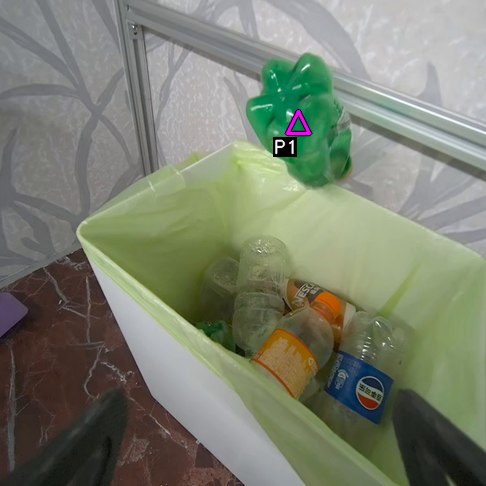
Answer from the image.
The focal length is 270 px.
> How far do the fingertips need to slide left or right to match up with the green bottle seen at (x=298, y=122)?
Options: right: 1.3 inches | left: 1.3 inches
right: 1.3 inches
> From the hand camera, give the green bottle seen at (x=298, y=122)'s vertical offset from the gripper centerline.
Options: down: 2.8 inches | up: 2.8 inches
up: 2.8 inches
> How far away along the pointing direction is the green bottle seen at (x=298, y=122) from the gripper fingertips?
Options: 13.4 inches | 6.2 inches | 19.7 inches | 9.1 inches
6.2 inches
